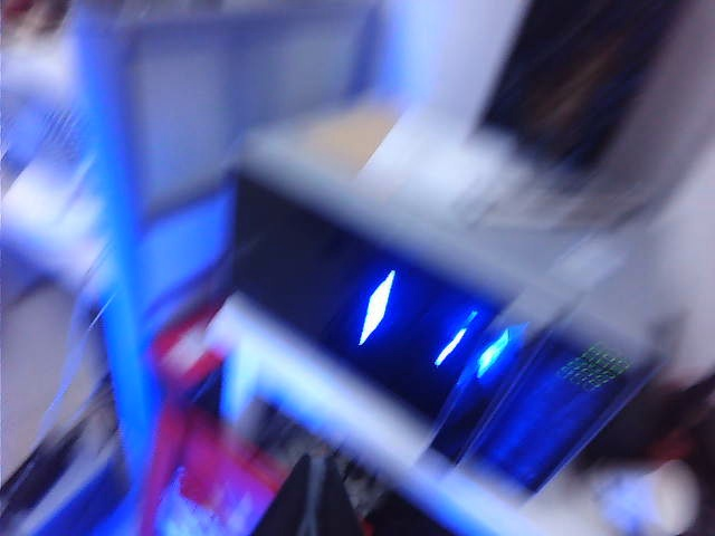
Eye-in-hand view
The distance from the camera to the door at (x=391, y=324) is 57 cm.
Relative to the camera, point (x=177, y=135) is deeper than point (x=521, y=461) by 17 cm.
For point (x=593, y=360) versus point (x=288, y=384), closer to the camera is point (x=593, y=360).
Between point (x=496, y=254) and point (x=207, y=238), the nearer to the camera turns out to be point (x=496, y=254).
In the real scene, the door at (x=391, y=324) and point (x=496, y=254) are separated by 14 cm, point to point.
